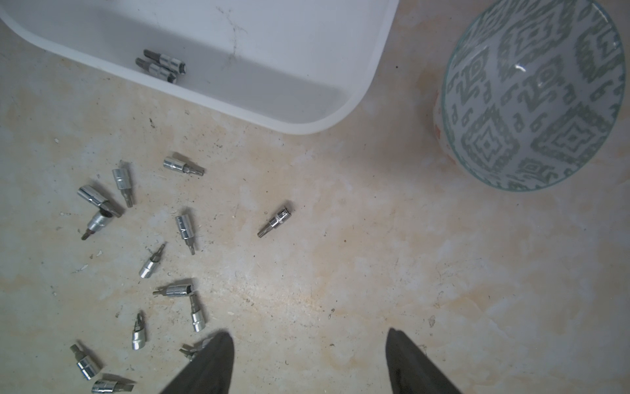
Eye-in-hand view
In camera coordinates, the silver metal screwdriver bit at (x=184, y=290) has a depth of 21.4 cm.
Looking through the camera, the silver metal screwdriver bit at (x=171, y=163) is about 19.9 cm away.
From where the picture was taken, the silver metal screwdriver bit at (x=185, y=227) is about 20.6 cm away.
